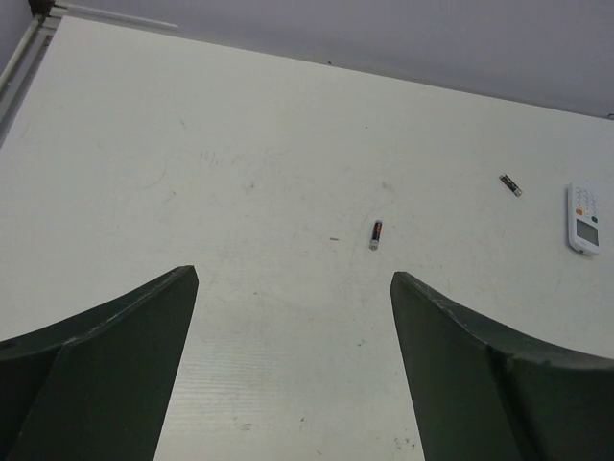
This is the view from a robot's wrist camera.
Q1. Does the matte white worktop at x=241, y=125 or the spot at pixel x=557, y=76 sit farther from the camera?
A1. the spot at pixel x=557, y=76

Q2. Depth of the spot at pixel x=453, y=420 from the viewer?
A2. 3.6 inches

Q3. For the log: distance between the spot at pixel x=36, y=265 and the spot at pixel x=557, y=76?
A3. 36.6 inches

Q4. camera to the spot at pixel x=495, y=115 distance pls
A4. 27.7 inches

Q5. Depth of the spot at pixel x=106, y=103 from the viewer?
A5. 19.5 inches

